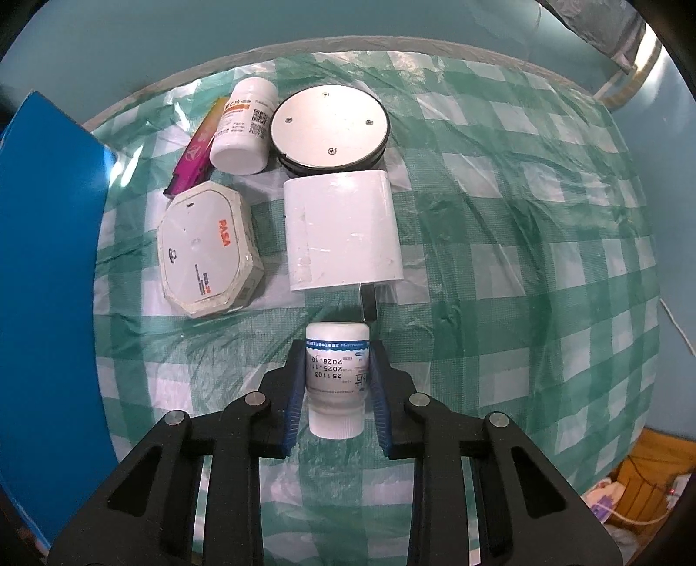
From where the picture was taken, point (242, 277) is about 11.3 cm away.
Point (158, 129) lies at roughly 14.8 cm from the camera.
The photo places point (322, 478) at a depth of 11.7 cm.
